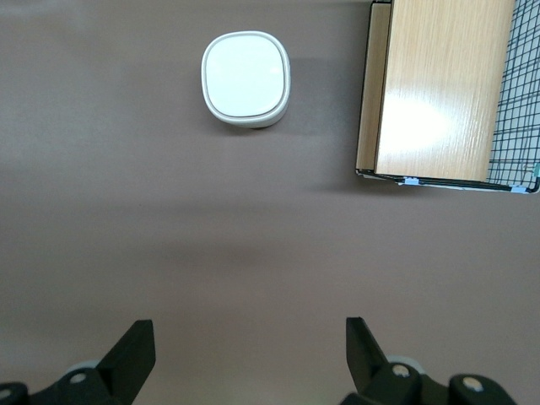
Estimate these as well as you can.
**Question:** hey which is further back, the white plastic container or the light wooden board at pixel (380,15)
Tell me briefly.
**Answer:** It would be the light wooden board.

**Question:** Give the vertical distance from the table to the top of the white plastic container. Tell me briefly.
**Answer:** Its top is 13.9 cm up.

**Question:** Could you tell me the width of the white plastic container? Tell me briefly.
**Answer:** That'd be about 13.0 cm.

